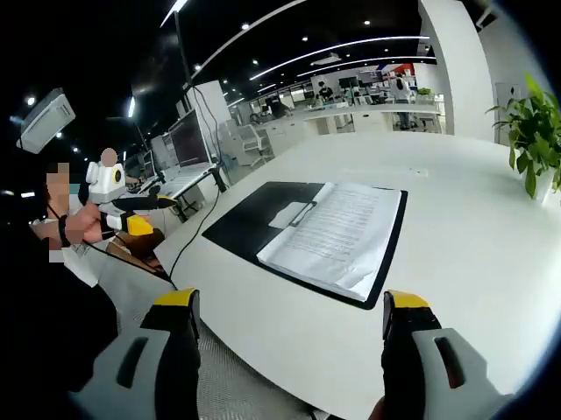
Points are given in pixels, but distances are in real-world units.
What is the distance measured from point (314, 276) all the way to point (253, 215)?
31.9 cm

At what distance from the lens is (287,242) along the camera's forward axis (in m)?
0.371

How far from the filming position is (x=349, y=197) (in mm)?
444

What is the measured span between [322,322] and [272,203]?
0.407m

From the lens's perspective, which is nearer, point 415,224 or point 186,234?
point 415,224

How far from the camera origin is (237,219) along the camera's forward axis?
1.807 ft

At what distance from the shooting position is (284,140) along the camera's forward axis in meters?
2.742

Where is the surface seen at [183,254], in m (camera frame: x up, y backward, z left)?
(-0.117, -0.470, 0.302)

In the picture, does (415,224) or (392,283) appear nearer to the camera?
(392,283)

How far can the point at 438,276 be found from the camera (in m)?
0.197

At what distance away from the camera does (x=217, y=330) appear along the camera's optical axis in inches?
9.45

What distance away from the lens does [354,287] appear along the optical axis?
0.230 meters

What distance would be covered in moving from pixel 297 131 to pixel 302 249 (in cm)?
261.1

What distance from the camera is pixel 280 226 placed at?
1.448 feet

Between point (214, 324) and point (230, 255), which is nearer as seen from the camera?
point (214, 324)

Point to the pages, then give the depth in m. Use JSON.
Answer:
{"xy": [337, 231], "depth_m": 0.351}

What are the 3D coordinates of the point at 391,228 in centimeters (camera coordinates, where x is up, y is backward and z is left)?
(-2.8, -31.3, -19.8)

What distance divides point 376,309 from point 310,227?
0.733 ft
